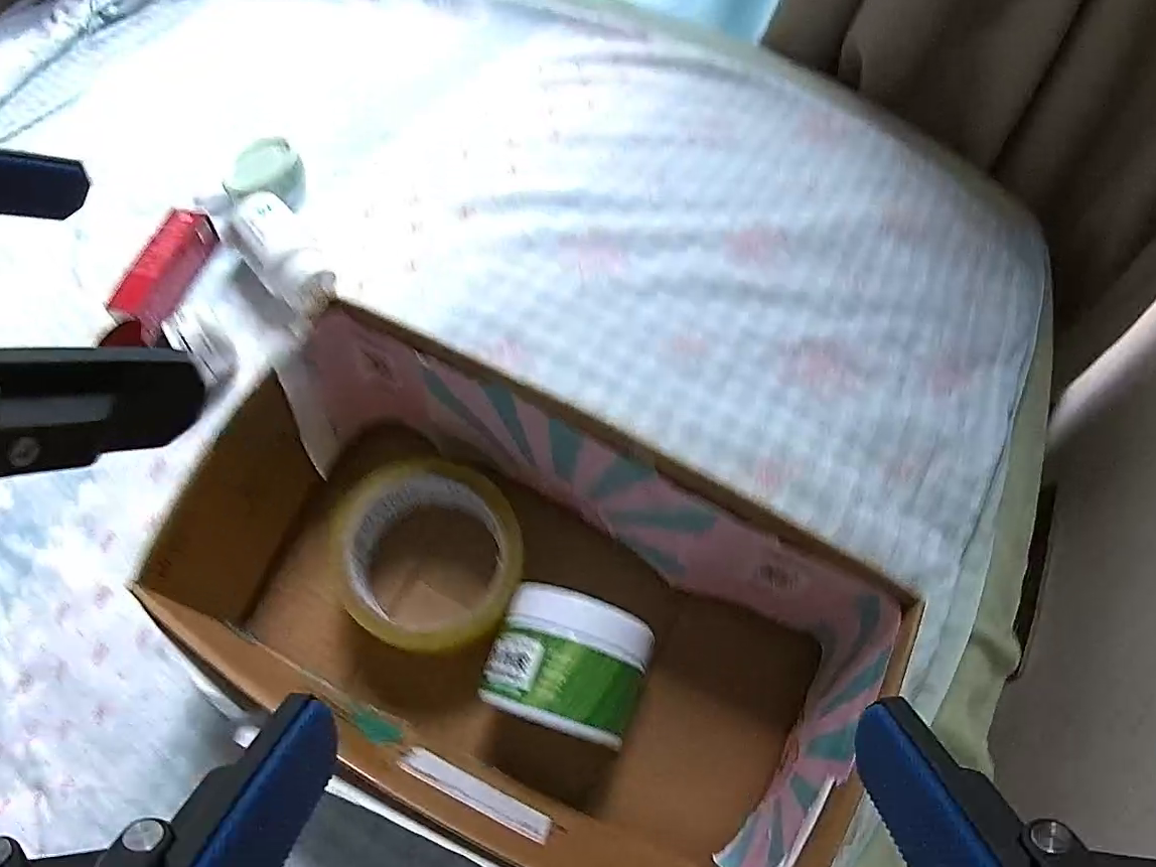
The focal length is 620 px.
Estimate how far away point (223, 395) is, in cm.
33.9
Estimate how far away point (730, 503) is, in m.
0.25
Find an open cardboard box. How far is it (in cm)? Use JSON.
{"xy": [208, 545], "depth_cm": 25.6}
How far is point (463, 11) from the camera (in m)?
0.50
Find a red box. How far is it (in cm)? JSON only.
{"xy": [163, 283], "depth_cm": 34.5}
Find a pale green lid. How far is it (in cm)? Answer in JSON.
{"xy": [269, 167], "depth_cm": 37.9}
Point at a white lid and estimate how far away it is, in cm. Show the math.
Pixel: (580, 618)
Edges: (515, 594), (651, 645)
Size in the image = √((651 - 515)² + (645 - 594)²) = 145 px
Physical size ≈ 6.4 cm
Depth = focal length · physical size / size in the image = 620 · 6.4 / 145 = 27.4 cm
